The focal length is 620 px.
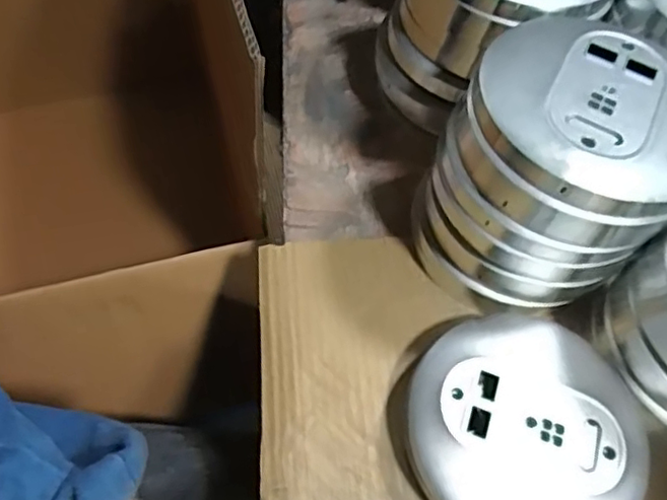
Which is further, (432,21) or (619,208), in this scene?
(432,21)

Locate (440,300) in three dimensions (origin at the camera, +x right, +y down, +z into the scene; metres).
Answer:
(0.074, 0.035, 0.449)

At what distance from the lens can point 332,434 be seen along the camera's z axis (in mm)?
408

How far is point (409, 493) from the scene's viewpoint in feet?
1.307

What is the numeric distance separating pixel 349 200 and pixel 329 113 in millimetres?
87

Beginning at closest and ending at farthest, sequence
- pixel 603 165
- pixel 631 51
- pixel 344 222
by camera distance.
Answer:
pixel 603 165 → pixel 631 51 → pixel 344 222

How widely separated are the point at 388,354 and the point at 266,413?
0.092 m

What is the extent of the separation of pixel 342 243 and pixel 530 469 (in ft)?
0.627

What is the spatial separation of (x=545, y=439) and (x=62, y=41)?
821 millimetres

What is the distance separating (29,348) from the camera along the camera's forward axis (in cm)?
53.7

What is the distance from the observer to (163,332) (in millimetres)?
570

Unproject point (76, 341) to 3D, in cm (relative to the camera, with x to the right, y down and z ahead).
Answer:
(-23.5, 8.3, 55.0)

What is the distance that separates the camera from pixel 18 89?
0.904 meters

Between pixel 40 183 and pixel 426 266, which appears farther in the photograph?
pixel 40 183

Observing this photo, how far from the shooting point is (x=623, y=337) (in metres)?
0.418

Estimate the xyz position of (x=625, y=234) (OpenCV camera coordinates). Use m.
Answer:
(0.161, -0.010, 0.359)

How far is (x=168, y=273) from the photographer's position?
0.542m

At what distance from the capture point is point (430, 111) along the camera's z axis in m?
0.487

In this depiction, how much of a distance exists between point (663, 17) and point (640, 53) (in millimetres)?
61

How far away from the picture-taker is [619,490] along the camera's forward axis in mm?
372

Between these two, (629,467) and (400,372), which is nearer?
(629,467)

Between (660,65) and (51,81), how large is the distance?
2.783 ft

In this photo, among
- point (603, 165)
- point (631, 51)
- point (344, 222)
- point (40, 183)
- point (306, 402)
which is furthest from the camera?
point (40, 183)
